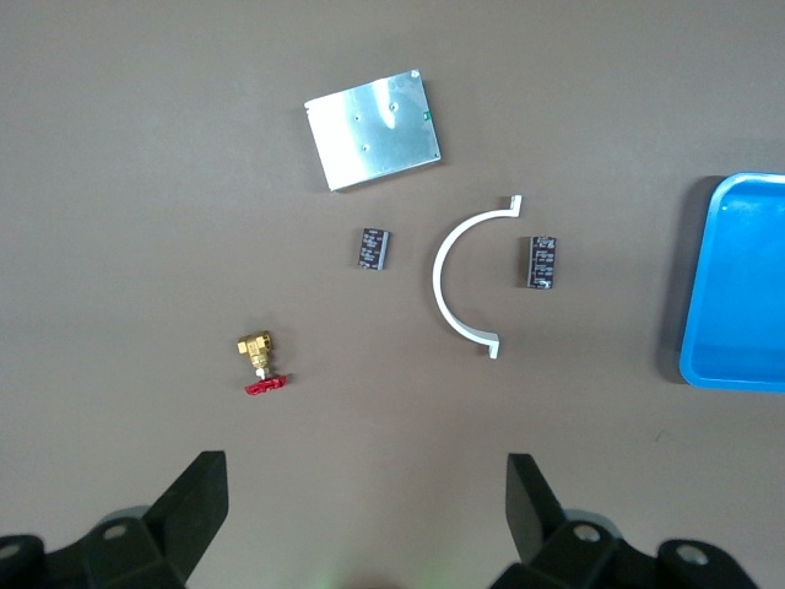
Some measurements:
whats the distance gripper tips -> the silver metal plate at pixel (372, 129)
about 44.0 centimeters
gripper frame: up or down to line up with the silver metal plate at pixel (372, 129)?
up
